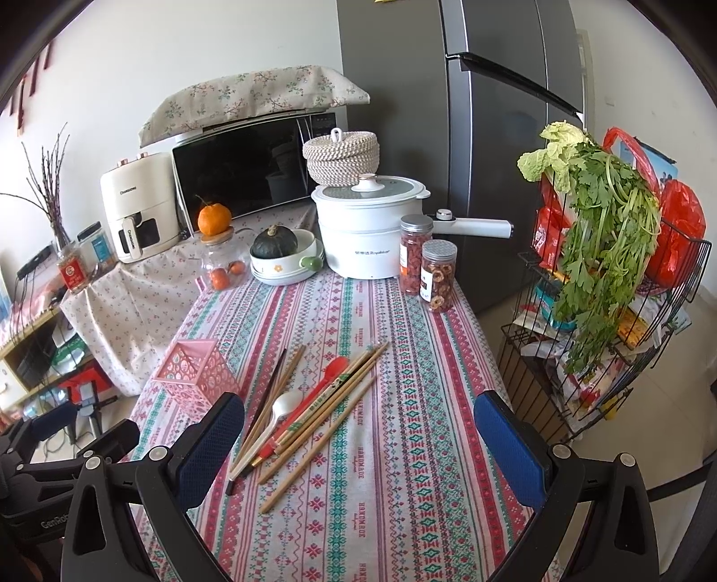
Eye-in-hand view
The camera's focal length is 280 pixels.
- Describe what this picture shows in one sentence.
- Black gripper arms with blue pads reach over a table with a patterned cloth, holding chopsticks, spoons, a pink basket, jars and a white cooker, with a fridge and a wire rack of groceries behind.
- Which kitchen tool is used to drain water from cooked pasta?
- A colander
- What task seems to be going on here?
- Probably tidying up chopsticks and spoons
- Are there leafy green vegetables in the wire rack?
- Yes, there are
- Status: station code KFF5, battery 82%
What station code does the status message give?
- KFF5
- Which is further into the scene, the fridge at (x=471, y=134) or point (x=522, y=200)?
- point (x=522, y=200)
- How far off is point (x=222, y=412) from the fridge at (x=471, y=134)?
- ~66 cm
